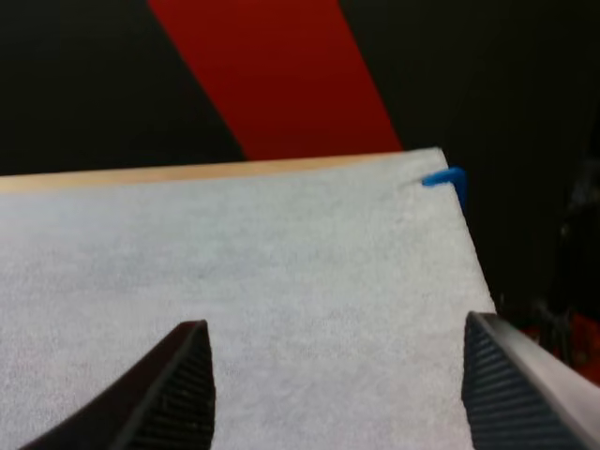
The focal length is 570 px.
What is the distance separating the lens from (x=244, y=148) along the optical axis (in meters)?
1.074

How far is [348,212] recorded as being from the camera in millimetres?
684

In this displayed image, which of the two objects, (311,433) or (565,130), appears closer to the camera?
(311,433)

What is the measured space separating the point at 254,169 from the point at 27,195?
304mm

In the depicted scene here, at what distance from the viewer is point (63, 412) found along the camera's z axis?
1.632 ft

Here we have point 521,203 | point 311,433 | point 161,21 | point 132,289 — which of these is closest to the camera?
point 311,433

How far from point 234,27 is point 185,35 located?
3.26 inches

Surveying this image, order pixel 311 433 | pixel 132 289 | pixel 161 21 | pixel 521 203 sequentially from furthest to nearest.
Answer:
pixel 521 203
pixel 161 21
pixel 132 289
pixel 311 433

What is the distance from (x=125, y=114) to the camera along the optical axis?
3.390 ft

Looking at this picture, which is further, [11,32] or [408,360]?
[11,32]

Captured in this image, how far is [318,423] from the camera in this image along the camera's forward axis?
46.8 centimetres

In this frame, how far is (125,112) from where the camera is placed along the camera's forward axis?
103.2 cm

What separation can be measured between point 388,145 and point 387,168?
0.322 metres

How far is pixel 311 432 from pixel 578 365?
1174 millimetres

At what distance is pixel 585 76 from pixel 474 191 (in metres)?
0.277

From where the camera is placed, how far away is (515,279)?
1.270 metres

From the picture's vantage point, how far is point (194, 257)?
64.4 centimetres

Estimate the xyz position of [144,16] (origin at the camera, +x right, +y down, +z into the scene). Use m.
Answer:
(-0.257, -0.346, 0.915)

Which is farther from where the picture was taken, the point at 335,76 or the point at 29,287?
the point at 335,76

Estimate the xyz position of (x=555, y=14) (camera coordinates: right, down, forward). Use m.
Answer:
(0.391, -0.345, 0.904)

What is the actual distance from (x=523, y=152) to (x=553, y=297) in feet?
0.888

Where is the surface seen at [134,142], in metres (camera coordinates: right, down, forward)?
(-0.321, -0.171, 1.070)

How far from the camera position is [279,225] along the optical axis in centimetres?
67.5
